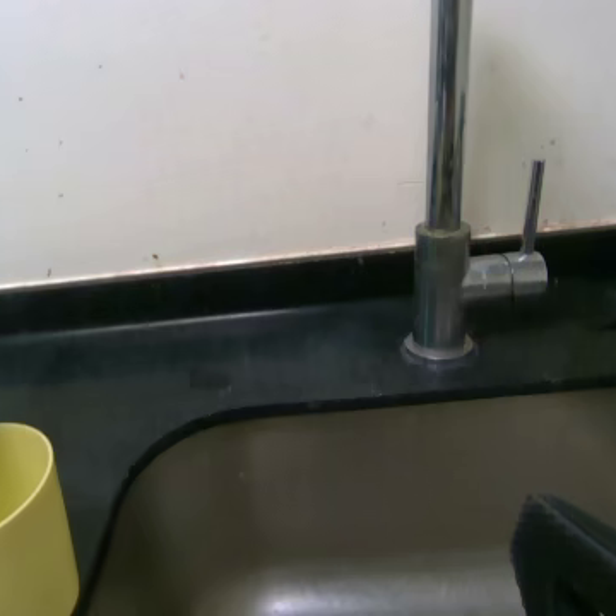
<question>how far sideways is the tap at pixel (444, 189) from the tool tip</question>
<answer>right 11.0 cm</answer>
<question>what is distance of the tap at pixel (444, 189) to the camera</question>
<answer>35.9 cm</answer>
